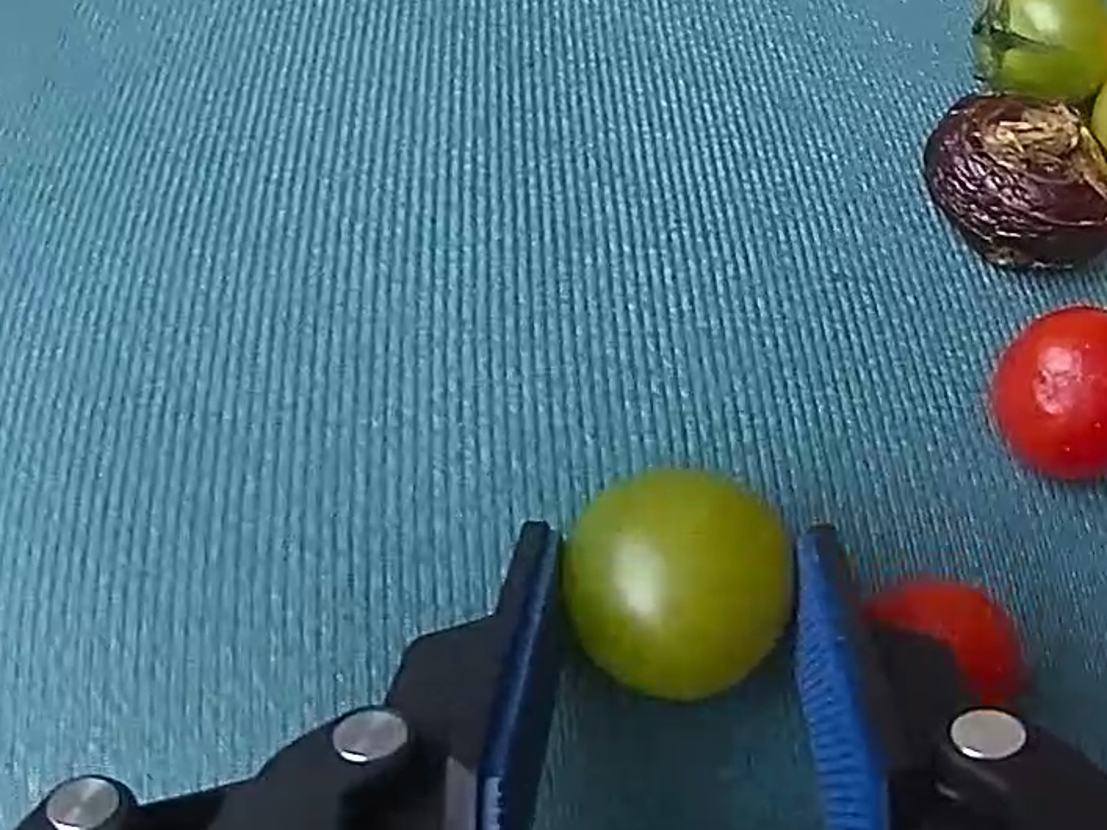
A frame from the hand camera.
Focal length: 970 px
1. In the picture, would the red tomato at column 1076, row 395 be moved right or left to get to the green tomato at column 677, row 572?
Left.
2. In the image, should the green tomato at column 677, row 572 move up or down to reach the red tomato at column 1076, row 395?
Up.
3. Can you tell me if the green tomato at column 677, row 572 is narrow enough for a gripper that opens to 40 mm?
Yep.
